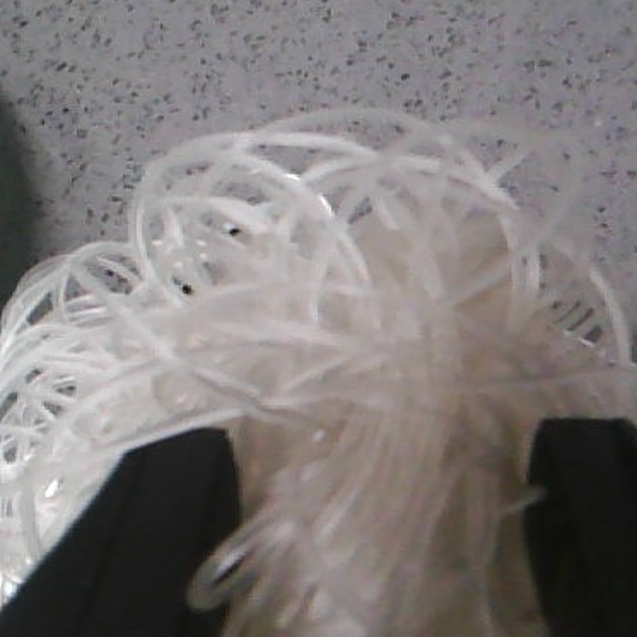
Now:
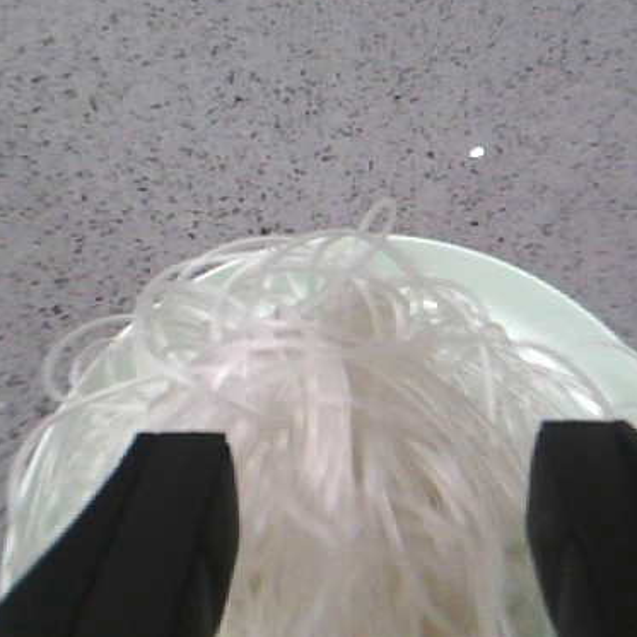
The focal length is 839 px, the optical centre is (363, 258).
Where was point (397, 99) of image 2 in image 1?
out of view
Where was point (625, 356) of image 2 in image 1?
out of view
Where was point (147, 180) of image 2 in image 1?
out of view
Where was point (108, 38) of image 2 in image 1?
out of view
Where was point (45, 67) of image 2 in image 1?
out of view
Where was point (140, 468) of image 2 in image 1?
on the gripper
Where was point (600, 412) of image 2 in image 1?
out of view
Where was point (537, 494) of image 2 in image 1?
on the gripper
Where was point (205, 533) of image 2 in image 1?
on the gripper
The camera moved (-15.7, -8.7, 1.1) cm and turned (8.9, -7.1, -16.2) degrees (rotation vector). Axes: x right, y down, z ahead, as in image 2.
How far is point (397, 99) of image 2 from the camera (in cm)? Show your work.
In image 1: out of view, so can't triangulate
Depth by eye ≈ 30.8 cm
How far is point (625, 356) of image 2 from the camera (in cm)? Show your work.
In image 1: out of view, so can't triangulate
Depth by eye ≈ 24.0 cm
